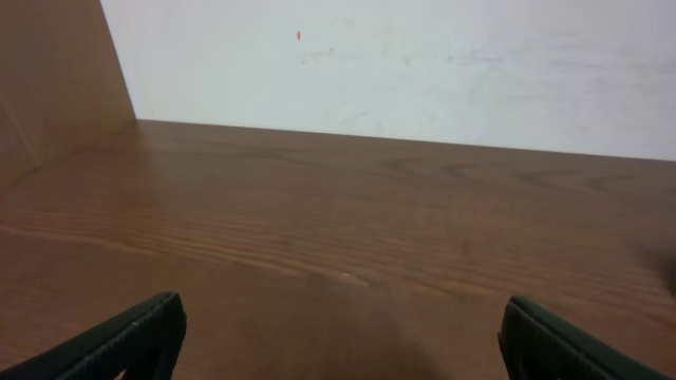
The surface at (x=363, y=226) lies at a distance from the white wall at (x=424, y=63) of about 12.0 inches.
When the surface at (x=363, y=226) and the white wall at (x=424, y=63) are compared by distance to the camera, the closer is the surface at (x=363, y=226).
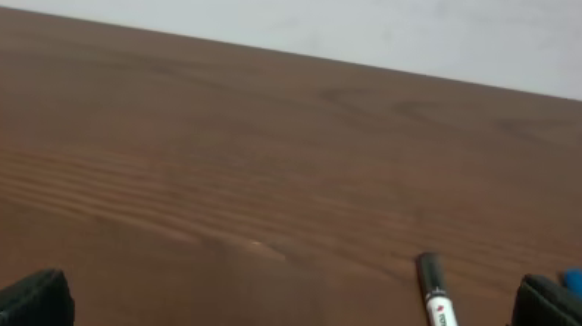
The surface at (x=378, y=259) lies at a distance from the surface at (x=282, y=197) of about 3.6 inches.
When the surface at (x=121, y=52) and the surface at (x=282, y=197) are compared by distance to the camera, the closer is the surface at (x=282, y=197).
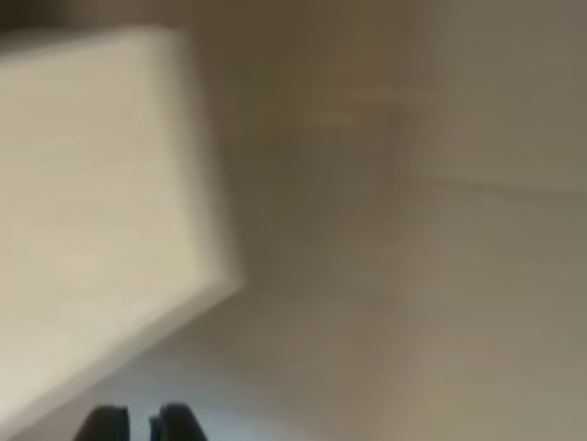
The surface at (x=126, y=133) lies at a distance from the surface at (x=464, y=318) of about 27.4 inches.
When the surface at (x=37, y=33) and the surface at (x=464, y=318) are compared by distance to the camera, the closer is the surface at (x=37, y=33).
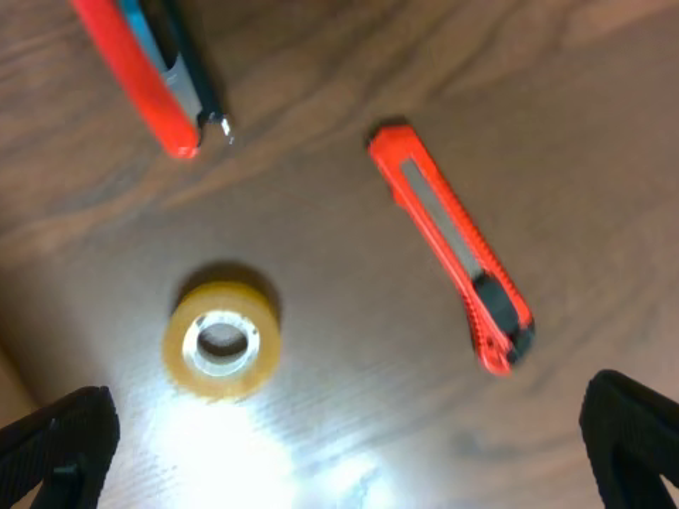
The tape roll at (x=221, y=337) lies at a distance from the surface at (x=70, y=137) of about 4.6 inches.
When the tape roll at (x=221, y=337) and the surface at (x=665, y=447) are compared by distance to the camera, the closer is the surface at (x=665, y=447).
